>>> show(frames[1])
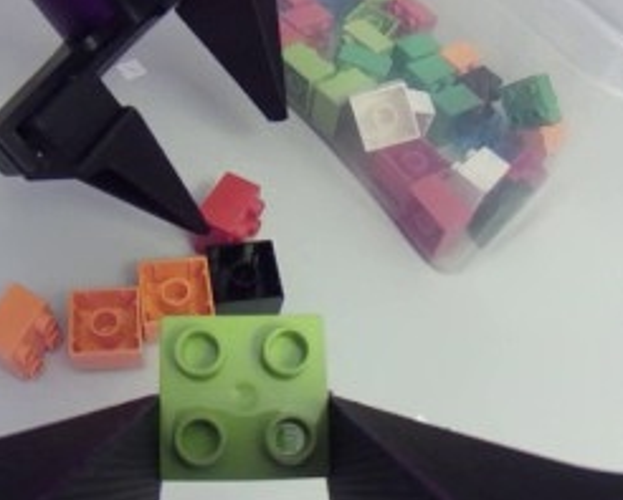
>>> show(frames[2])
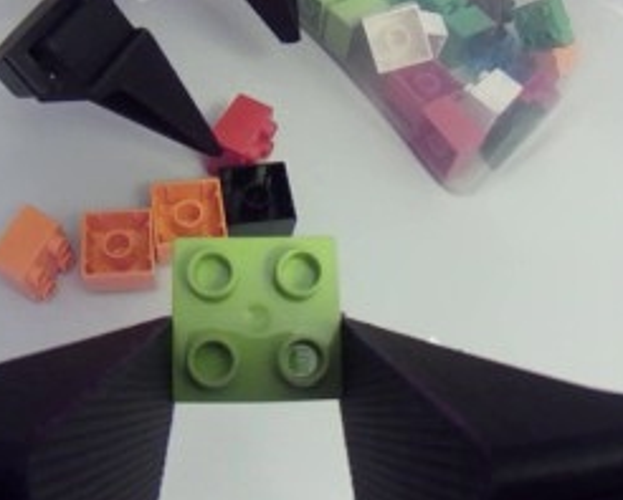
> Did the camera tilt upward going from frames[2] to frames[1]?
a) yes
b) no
a)
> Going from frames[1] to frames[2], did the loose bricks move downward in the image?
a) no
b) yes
a)
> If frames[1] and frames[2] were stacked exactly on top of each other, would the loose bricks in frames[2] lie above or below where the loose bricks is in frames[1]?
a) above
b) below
a)
